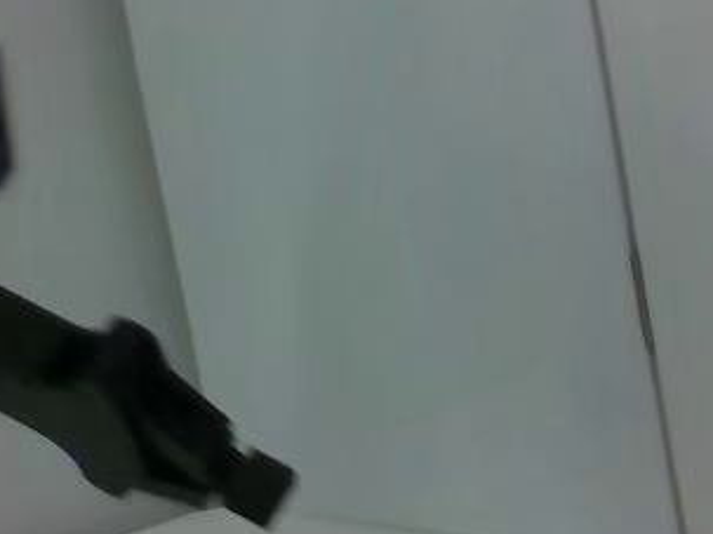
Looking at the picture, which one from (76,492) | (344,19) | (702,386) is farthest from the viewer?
(76,492)

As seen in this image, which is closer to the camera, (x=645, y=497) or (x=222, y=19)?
(x=645, y=497)

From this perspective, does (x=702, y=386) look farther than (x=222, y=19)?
No

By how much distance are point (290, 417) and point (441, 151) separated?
0.234 meters

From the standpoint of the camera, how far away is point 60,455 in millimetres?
921

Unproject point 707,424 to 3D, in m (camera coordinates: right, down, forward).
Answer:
(0.154, 0.070, 0.639)

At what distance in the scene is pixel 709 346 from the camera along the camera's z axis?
0.628 metres

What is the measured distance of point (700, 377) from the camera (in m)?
0.636

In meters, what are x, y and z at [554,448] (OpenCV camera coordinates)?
(0.098, 0.090, 0.714)

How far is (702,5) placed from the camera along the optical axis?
595 millimetres

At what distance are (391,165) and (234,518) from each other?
0.297 m

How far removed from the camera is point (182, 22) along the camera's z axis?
0.888 meters

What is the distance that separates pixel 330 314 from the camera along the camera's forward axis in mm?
830

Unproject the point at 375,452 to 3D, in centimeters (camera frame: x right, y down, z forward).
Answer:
(1.1, 10.8, 82.4)

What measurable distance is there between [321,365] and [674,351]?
26.0 cm

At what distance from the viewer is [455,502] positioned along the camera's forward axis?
78.0cm

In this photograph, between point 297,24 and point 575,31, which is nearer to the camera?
point 575,31

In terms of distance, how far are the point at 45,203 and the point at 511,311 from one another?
34.9cm

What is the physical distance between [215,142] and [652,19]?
0.343m

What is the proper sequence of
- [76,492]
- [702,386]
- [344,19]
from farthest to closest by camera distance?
[76,492] > [344,19] > [702,386]

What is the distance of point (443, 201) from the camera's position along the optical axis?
28.92 inches

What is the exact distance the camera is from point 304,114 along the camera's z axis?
81.0 centimetres

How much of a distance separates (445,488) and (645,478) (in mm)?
143
